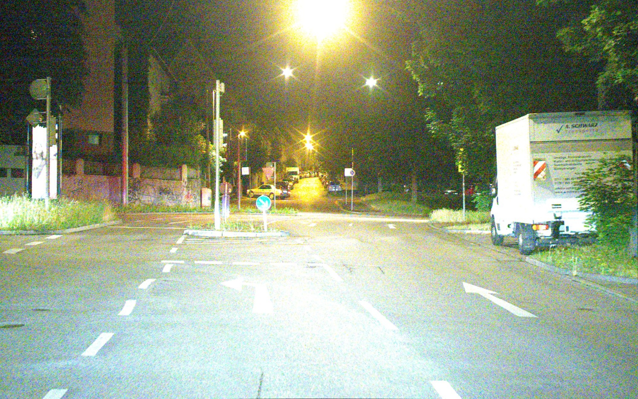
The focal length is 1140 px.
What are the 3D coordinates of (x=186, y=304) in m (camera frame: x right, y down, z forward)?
(-1.60, 1.33, 13.97)

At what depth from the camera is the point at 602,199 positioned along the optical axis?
21266mm

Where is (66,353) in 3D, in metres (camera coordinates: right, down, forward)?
(-2.16, 1.36, 9.85)

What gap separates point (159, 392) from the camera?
8244mm

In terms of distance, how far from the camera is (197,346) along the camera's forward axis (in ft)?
34.3

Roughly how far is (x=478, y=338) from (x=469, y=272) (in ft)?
29.6

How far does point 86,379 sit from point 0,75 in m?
33.6

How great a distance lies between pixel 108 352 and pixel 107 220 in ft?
86.8

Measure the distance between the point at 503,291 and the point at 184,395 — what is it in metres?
9.80

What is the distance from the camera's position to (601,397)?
27.5ft

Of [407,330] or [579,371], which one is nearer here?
[579,371]

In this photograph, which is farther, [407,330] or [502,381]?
[407,330]

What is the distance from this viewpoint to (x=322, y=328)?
39.5 ft

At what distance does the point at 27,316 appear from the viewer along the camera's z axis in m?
12.6

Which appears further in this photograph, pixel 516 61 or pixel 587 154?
pixel 516 61

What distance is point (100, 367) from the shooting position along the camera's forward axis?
30.4 feet

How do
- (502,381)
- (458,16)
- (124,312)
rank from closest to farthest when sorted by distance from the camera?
1. (502,381)
2. (124,312)
3. (458,16)

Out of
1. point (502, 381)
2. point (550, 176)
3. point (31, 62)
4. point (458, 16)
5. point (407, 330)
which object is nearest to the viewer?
point (502, 381)

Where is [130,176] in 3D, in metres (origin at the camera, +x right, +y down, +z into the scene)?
(-10.04, -1.03, 61.50)

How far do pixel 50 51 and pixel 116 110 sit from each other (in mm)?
23913

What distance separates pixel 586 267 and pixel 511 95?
15496mm

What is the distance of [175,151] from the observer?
64823 mm

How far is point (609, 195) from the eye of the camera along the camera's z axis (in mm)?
21296
